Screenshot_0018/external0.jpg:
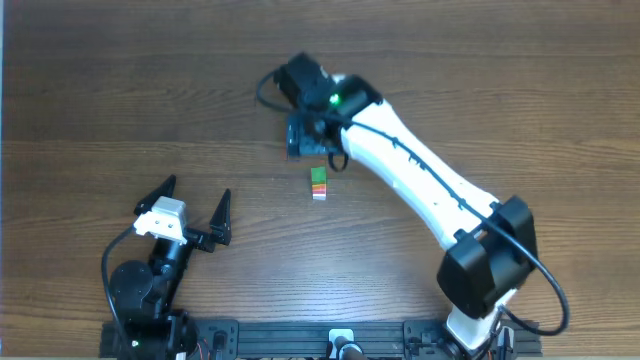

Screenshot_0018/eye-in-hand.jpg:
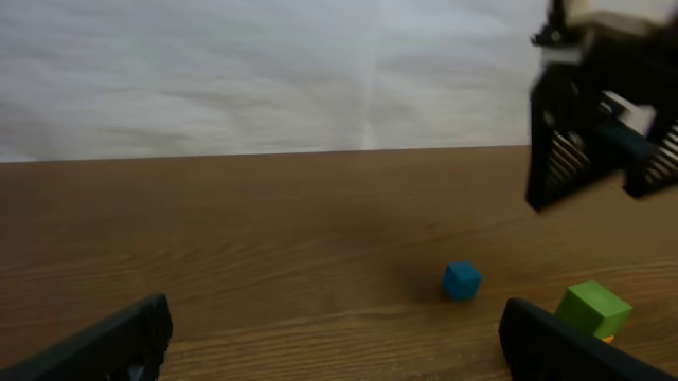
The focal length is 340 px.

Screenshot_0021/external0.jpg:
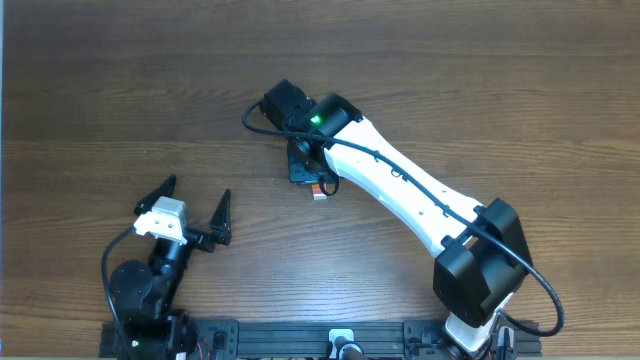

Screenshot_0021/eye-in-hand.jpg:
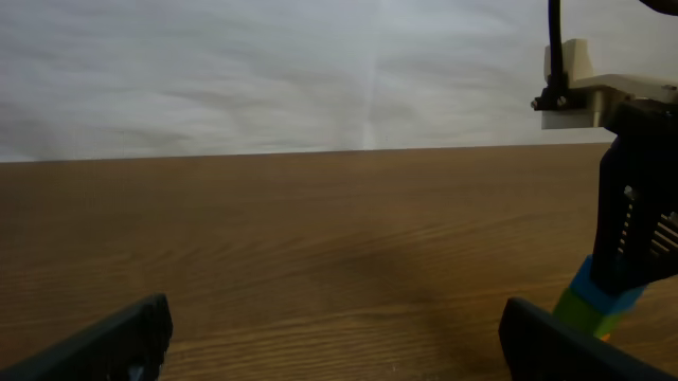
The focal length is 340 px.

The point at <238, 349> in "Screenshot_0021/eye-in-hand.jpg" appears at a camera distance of 0.280 m.
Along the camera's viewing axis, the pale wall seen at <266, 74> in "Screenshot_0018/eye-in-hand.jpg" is 0.566 m out.
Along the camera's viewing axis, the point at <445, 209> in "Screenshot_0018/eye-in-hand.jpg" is 0.504 m out.
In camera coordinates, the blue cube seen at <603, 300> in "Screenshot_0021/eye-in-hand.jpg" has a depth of 0.213 m.
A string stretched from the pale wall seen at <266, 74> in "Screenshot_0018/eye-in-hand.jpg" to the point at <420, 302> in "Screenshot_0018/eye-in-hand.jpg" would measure 0.425 m.
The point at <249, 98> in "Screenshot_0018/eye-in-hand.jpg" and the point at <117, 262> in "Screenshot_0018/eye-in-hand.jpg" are 0.333 m apart.
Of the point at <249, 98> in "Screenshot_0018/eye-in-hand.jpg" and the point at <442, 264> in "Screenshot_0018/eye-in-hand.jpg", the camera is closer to the point at <442, 264> in "Screenshot_0018/eye-in-hand.jpg".
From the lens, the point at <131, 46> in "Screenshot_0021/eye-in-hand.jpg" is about 0.495 m away.
